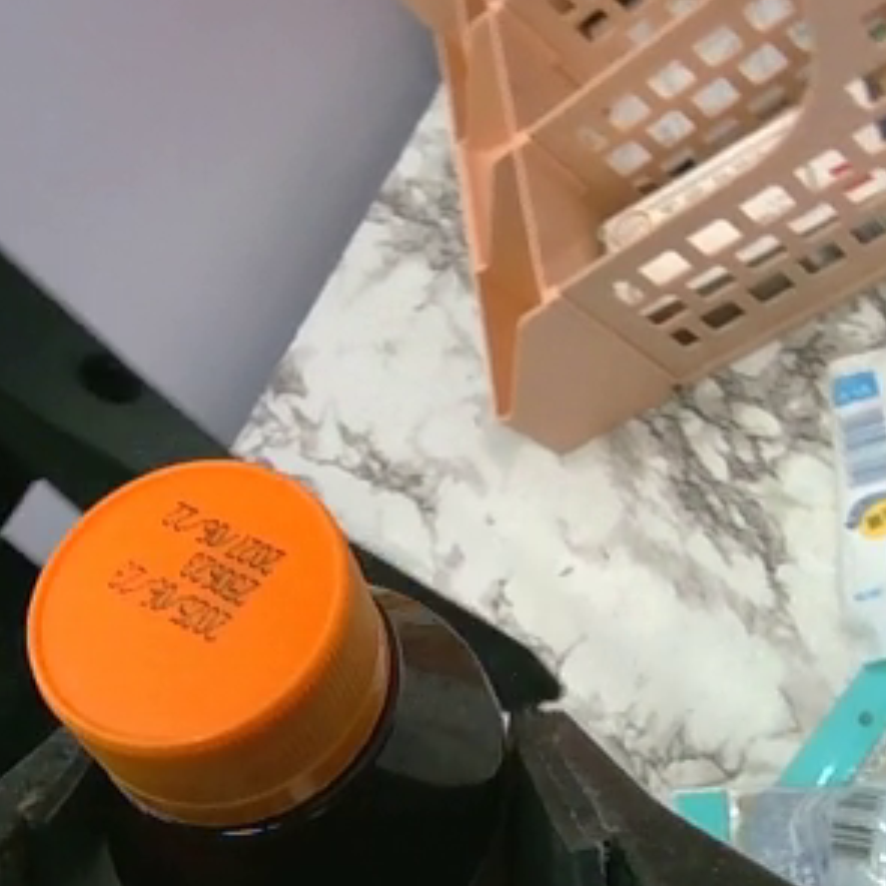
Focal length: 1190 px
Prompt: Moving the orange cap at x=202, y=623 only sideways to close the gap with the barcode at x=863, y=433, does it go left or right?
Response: right

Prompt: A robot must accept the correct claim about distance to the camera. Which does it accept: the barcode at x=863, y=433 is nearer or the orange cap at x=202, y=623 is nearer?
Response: the orange cap is nearer

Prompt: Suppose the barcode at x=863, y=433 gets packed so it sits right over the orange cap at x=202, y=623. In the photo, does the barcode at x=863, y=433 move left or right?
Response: left

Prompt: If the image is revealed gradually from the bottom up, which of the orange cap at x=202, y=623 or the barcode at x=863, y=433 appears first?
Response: the orange cap

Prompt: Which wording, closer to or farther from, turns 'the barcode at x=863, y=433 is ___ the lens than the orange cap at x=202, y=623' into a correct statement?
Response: farther from

